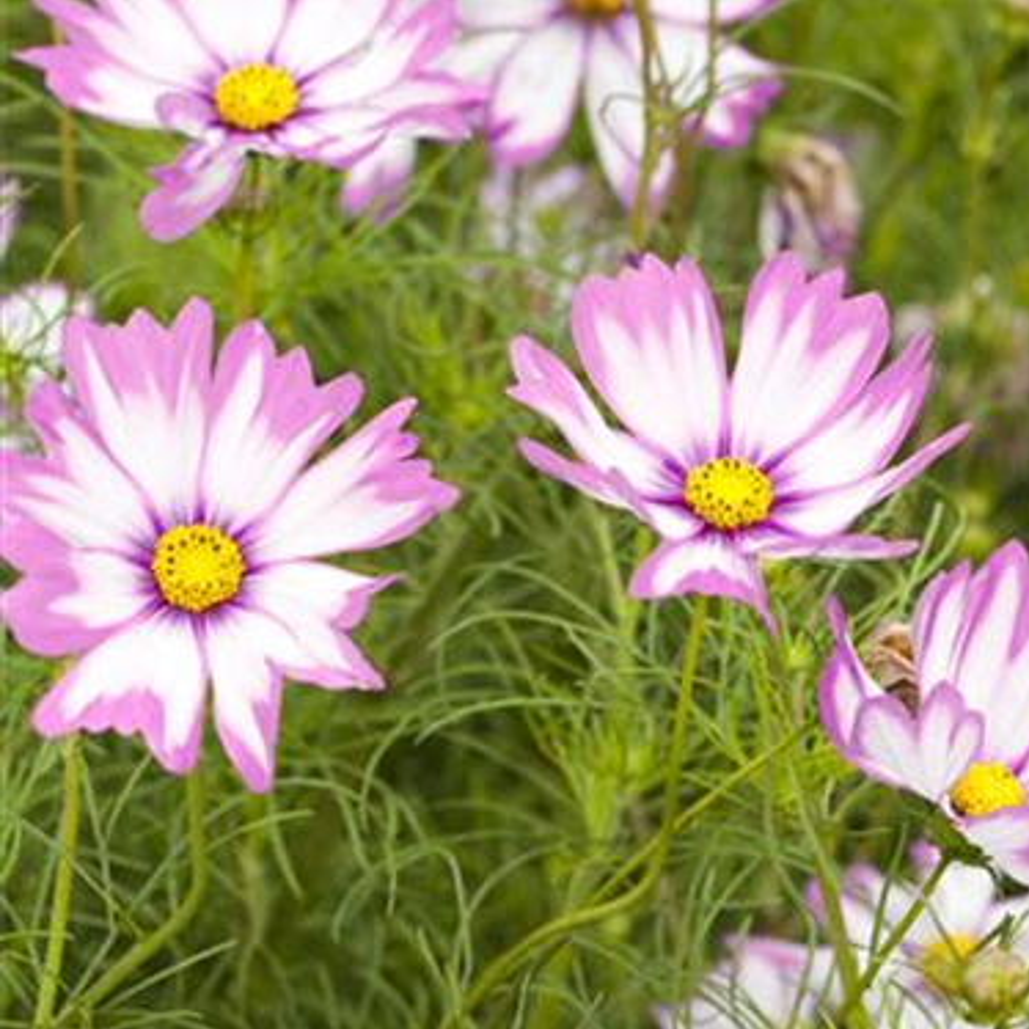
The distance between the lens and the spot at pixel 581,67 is 37.4 in.
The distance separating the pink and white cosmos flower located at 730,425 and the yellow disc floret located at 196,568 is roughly 3.9 in.
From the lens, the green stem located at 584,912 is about 28.4 in away.
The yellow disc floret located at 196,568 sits 27.8 in from the camera.
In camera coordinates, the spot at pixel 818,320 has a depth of 28.8 in.
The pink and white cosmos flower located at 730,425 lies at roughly 29.4 in from the camera.
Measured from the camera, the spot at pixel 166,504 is 28.4 in away.
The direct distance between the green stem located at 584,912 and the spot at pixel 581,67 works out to 11.1 in.
